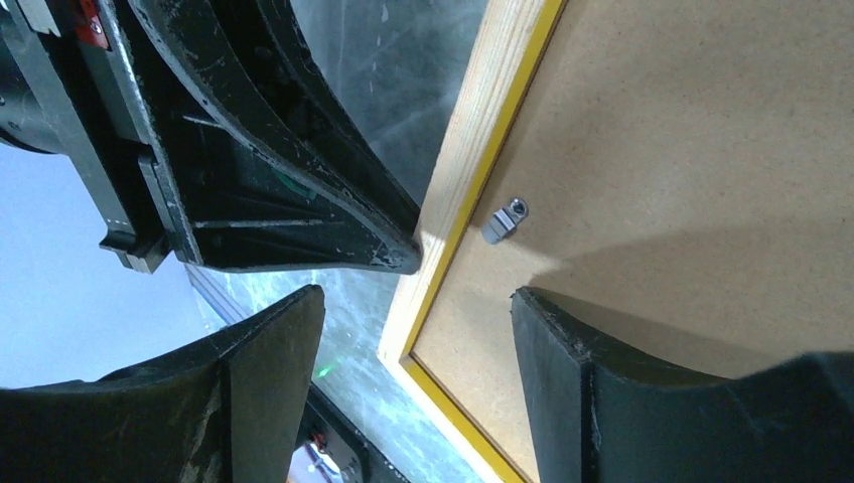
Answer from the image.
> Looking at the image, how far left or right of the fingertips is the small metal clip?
right by 30mm
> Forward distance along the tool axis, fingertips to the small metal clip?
approximately 16mm
